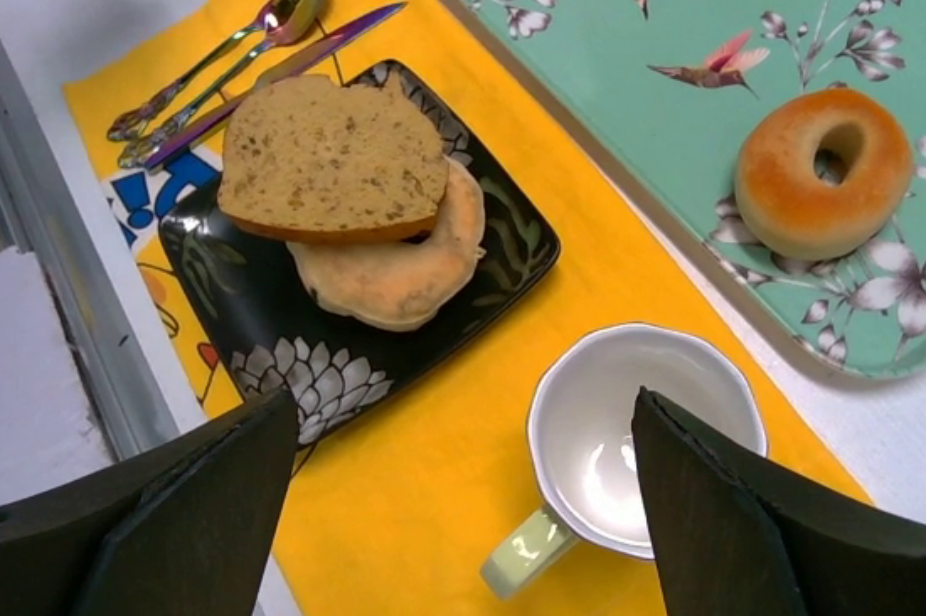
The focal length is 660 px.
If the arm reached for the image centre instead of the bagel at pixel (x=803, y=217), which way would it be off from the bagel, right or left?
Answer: left
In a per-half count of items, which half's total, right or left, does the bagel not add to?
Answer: left
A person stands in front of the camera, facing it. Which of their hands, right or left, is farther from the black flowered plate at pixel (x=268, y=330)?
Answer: left
